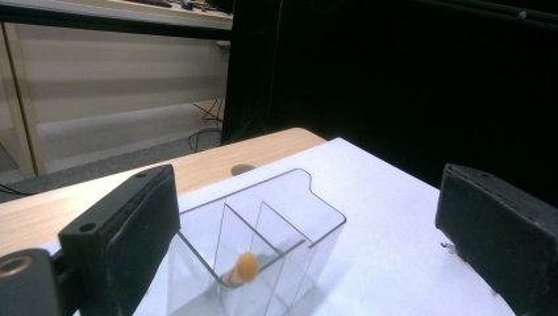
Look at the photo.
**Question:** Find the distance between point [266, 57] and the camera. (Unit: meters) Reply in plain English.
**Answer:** 1.36 metres.

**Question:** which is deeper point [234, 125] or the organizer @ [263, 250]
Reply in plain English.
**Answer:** Point [234, 125], it's more distant.

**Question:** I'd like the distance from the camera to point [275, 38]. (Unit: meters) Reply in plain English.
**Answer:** The depth is 1.32 metres.

